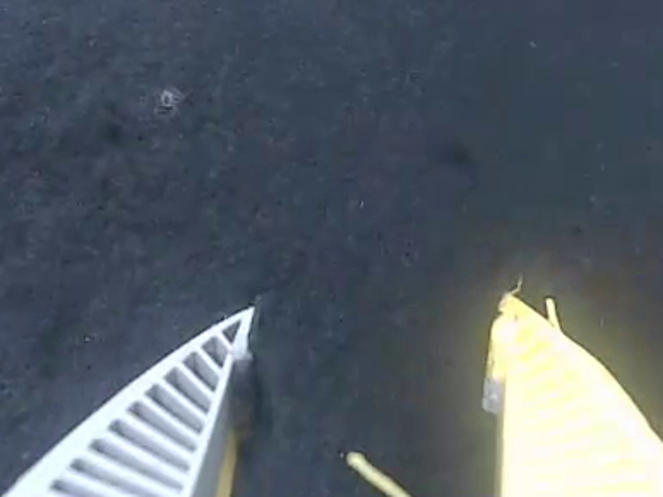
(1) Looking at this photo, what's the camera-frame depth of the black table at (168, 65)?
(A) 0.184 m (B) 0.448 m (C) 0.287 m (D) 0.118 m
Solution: (C) 0.287 m
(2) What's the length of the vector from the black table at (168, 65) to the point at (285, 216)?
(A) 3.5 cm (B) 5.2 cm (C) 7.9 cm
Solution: (C) 7.9 cm
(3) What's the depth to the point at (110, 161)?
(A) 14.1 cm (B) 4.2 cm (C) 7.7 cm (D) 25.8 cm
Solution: (D) 25.8 cm
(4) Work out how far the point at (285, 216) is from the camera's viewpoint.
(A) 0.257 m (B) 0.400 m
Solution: (A) 0.257 m
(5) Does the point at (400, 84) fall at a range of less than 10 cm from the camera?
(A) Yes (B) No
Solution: (B) No
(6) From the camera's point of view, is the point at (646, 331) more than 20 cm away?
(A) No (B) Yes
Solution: (B) Yes
